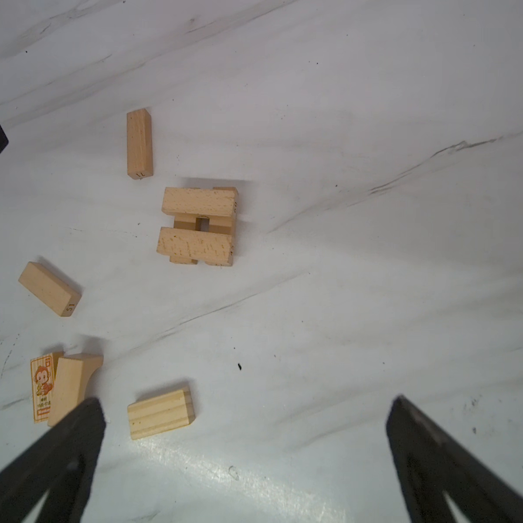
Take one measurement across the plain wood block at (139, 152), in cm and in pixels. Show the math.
True span ≈ 7.9 cm
Edge pixels: (138, 110), (140, 178)
Span in pixels = √((140 - 138)² + (178 - 110)²) = 68 px
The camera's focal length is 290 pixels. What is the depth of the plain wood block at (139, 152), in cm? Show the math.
Depth = focal length · true span / span in pixels = 290 · 7.9 / 68 = 33.7 cm
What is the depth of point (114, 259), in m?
0.330
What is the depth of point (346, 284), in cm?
27.0
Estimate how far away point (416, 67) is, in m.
0.295
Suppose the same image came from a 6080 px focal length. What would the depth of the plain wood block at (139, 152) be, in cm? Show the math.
Depth = focal length · true span / span in pixels = 6080 · 7.9 / 68 = 706.4 cm
